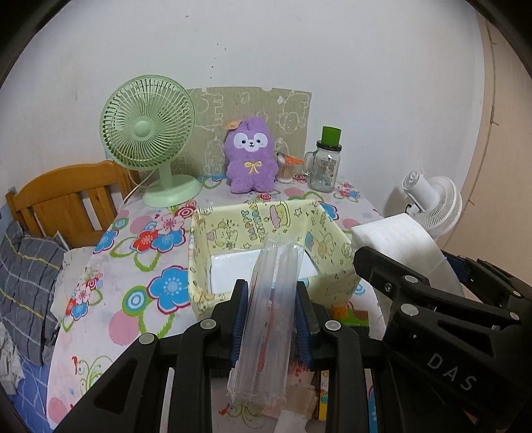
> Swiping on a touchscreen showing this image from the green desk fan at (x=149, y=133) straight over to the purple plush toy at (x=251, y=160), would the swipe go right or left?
right
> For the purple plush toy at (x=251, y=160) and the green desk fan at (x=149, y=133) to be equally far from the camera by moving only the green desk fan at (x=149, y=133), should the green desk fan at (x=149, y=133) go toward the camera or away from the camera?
away from the camera
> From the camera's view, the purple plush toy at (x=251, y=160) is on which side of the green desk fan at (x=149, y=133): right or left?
right
